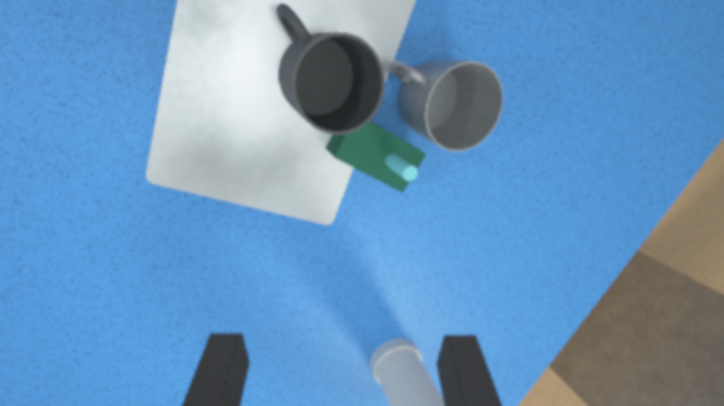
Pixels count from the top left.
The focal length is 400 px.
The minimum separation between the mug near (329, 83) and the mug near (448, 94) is 28 millimetres.
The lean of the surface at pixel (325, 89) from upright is 90 deg.
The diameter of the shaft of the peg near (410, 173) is 17 millimetres.
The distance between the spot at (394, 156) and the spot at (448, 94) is 120 millimetres.
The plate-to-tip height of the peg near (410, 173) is 54 millimetres.
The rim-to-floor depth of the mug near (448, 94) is 87 millimetres.
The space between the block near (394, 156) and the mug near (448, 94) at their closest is 14 millimetres.
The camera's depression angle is 62 deg.
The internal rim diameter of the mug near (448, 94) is 88 millimetres.
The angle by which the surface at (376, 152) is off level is 1 deg.
